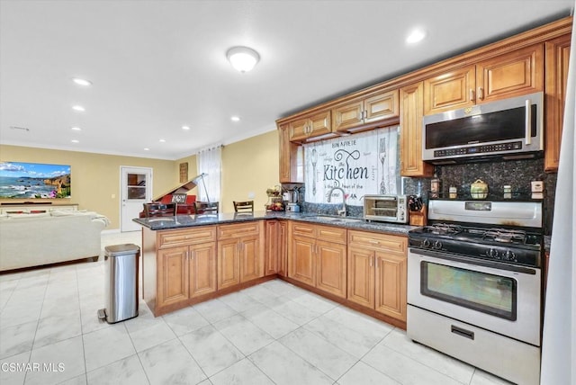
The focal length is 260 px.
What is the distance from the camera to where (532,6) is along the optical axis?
1.70 m

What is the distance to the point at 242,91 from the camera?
313 centimetres

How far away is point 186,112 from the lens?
13.1 feet

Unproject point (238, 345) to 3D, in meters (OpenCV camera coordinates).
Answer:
(-0.40, 1.22, 2.04)

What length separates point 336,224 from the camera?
9.09ft

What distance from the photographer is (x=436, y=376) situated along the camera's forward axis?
67.7 inches

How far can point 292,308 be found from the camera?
2.67 meters

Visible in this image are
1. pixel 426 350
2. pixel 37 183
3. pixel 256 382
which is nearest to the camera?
pixel 256 382

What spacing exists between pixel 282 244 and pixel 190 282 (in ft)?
4.10

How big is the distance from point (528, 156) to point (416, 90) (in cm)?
107

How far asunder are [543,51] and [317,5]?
1.67m

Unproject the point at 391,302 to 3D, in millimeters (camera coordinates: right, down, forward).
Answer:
(937, 1002, 2320)

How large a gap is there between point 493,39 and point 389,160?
1.34 meters

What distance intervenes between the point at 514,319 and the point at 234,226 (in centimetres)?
256

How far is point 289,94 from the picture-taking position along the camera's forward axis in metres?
3.23

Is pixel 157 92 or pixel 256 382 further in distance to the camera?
pixel 157 92

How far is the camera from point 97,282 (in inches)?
137

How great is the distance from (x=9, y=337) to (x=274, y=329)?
2.20 metres

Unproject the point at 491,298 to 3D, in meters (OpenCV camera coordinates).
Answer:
(1.41, 0.73, 1.76)

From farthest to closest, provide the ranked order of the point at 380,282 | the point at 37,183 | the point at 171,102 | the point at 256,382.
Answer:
the point at 37,183 → the point at 171,102 → the point at 380,282 → the point at 256,382

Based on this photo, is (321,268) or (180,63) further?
(321,268)

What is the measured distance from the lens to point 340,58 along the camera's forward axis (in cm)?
237

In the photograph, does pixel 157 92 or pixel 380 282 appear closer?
pixel 380 282
